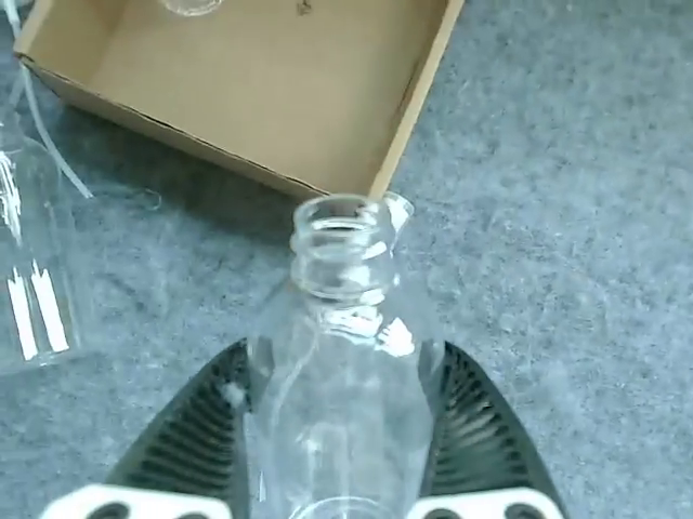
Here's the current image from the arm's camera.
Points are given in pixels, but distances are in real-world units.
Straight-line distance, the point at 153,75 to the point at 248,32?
About 4.9 cm.
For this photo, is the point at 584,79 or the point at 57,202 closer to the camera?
The point at 57,202.
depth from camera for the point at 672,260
About 24.9 cm.
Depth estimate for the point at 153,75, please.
About 22.8 cm.
